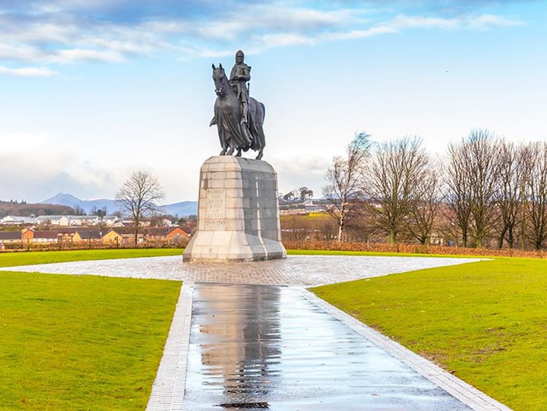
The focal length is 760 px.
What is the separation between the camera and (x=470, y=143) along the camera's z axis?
74118mm

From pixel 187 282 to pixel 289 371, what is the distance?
15.8 meters

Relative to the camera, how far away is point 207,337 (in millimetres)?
14407

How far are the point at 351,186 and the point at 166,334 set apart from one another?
60922 mm

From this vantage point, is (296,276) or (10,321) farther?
(296,276)

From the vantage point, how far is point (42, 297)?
18.4 metres

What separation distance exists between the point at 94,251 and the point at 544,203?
41.9 meters

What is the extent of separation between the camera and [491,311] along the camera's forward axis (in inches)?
634

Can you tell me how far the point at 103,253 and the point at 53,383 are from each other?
3477 centimetres

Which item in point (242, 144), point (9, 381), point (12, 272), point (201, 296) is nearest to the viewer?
point (9, 381)

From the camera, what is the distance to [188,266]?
32.6 meters

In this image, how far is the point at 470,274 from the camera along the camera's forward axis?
2567 cm

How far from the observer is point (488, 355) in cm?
1198

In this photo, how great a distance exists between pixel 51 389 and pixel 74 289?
11862mm

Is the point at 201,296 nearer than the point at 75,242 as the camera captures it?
Yes

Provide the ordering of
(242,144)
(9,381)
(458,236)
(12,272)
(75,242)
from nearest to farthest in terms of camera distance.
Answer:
(9,381), (12,272), (242,144), (75,242), (458,236)

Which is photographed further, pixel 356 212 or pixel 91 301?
pixel 356 212

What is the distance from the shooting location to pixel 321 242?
179 feet

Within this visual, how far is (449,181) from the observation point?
246 feet

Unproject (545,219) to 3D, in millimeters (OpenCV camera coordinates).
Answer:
(24290, 1265, 68242)

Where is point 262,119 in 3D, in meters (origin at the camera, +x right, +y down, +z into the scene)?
(-0.53, -4.31, 38.16)

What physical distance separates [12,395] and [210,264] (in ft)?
79.3

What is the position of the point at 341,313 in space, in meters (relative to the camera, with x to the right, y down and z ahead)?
(1.62, 2.57, 18.27)
